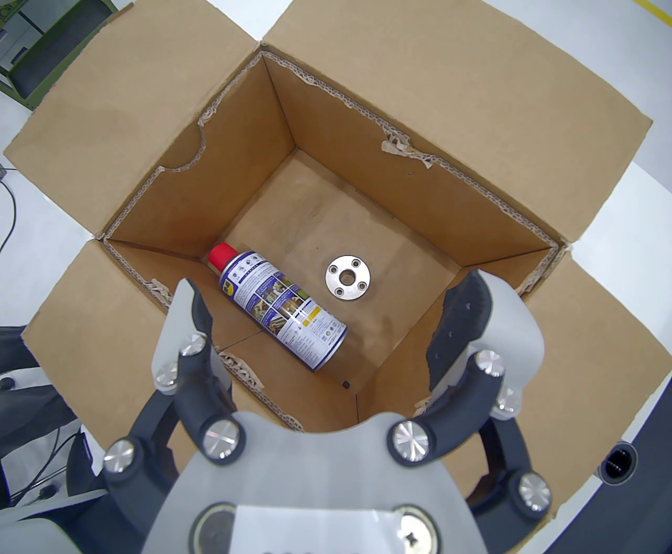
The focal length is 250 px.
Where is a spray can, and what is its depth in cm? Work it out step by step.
Position in the image: (284, 308)
Opposite edges: (214, 248), (335, 353)
Size in pixels = √((335 - 214)² + (353 - 248)²) = 160 px
True size ≈ 19.2 cm
Depth = focal length · true size / size in pixels = 250 · 19.2 / 160 = 30.0 cm
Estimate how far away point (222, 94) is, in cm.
21.8
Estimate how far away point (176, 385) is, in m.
0.077
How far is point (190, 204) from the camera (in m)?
0.274
